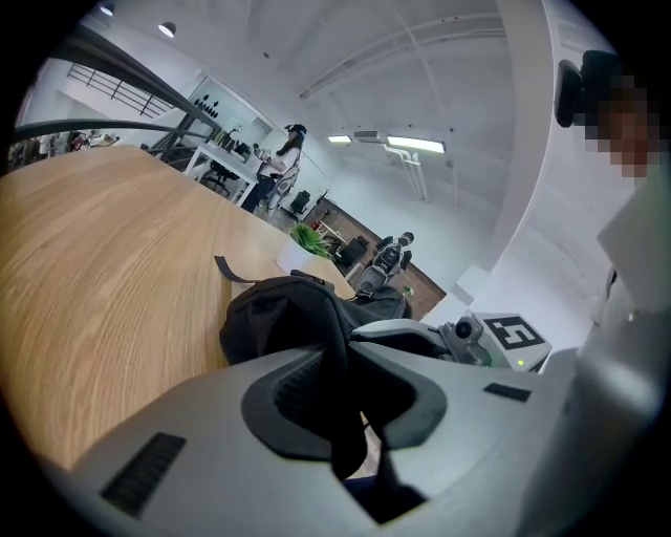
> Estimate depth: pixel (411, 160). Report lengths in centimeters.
roughly 241.1 centimeters
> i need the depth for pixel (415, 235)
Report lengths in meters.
roughly 3.159 meters
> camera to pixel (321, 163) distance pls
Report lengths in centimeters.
roughly 502.1 centimeters
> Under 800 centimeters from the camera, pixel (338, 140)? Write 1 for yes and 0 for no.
1
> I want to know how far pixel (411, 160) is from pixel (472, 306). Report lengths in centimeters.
roughly 272.5 centimeters
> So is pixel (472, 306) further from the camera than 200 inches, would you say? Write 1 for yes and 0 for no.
0
